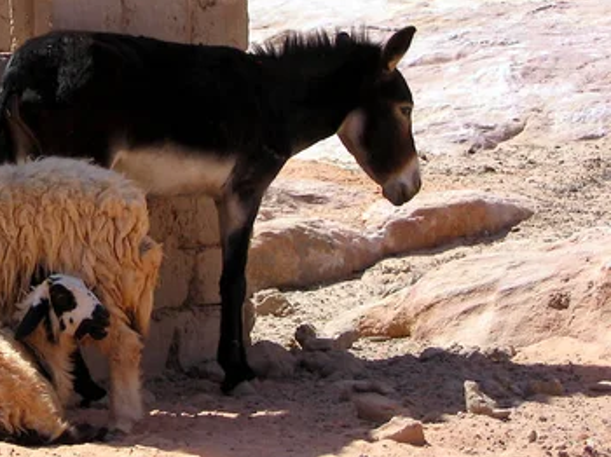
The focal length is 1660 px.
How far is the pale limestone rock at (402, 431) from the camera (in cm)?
668.0
